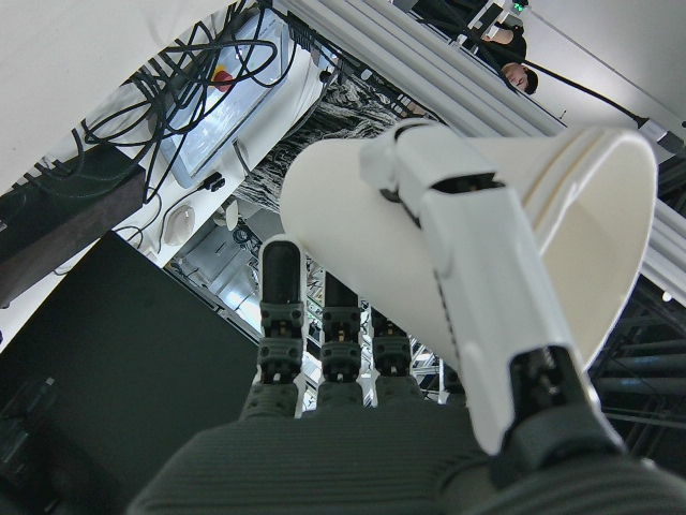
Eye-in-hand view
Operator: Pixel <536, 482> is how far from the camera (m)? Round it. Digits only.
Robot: 0.06
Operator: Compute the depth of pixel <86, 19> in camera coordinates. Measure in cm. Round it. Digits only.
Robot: 40
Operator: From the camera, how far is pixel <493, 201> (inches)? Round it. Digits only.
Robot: 3
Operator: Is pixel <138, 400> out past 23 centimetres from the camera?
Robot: yes
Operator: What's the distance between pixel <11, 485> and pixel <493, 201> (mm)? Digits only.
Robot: 618
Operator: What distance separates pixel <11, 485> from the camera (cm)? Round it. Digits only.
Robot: 51
